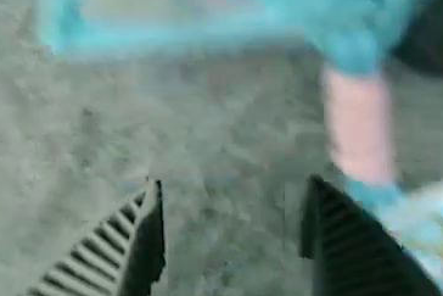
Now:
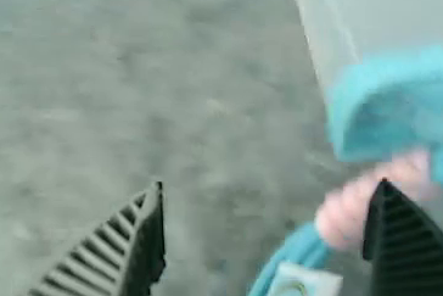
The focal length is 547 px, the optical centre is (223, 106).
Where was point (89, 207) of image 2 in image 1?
[21, 199]
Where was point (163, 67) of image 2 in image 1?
[95, 62]
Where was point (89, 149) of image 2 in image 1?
[21, 142]
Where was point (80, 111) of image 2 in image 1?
[12, 105]
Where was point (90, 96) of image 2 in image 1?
[22, 91]
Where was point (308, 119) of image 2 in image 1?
[232, 112]
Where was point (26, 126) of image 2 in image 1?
out of view
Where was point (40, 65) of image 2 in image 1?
out of view
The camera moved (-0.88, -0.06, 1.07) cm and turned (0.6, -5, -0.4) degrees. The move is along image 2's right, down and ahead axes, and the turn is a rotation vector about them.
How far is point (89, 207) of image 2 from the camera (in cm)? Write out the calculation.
Same point in image 1: (21, 199)
Lens distortion: small
With the camera's turn undone = (21, 199) rotated by (-0.6, 5, 0.4) degrees = (73, 201)
Shift in x = 73 − 89 = -16 px
Pixels from centre = 73 − 223 = -150 px
Depth = (focal length × move right − pixels from centre × move ahead) ÷ shift = (547 × (-0.88) − (-150) × 1.07) ÷ (-16) = (-481.36 − (-160.5)) ÷ (-16) = -320.86 ÷ (-16) = 20.1 cm
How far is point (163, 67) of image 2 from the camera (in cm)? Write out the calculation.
Same point in image 1: (95, 62)
Lens distortion: small
With the camera's turn undone = (95, 62) rotated by (-0.6, 5, 0.4) degrees = (145, 68)
Shift in x = 145 − 163 = -18 px
Pixels from centre = 145 − 223 = -78 px
Depth = (focal length × move right − pixels from centre × move ahead) ÷ shift = (547 × (-0.88) − (-78) × 1.07) ÷ (-18) = (-481.36 − (-83.46)) ÷ (-18) = -397.9 ÷ (-18) = 22.1 cm
